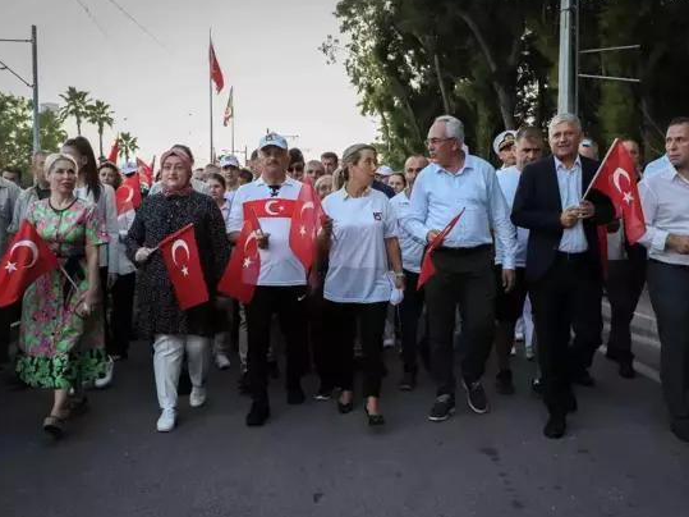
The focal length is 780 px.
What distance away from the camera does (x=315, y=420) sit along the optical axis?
17.5 ft

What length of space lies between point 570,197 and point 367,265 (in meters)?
1.40

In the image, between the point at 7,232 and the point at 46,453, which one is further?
the point at 7,232

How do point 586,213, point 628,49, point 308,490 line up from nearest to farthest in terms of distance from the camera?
1. point 308,490
2. point 586,213
3. point 628,49

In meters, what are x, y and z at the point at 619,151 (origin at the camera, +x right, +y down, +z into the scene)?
(1.73, -0.67, 4.89)

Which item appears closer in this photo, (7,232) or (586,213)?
(586,213)

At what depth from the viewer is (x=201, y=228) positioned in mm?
5286

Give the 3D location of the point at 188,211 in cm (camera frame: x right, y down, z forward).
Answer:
(-106, -32, 526)

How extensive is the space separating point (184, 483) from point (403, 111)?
107 ft

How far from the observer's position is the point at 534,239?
509 cm

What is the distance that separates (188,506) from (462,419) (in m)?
2.14

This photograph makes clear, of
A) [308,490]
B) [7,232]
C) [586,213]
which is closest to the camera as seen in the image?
[308,490]

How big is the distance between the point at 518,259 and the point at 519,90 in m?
25.7

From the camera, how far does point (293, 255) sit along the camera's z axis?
5431 millimetres

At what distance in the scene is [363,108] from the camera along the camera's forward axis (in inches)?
1727

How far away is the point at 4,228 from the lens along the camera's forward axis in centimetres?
695

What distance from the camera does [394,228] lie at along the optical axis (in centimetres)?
539

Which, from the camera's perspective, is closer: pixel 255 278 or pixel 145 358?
pixel 255 278

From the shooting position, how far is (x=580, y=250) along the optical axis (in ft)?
16.2

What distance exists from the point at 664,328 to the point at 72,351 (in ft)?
12.6

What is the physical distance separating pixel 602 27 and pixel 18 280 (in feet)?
66.0

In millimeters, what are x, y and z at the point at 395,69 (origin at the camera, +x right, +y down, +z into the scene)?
(2200, -8107, 33369)

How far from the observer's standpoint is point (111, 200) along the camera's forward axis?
6436mm
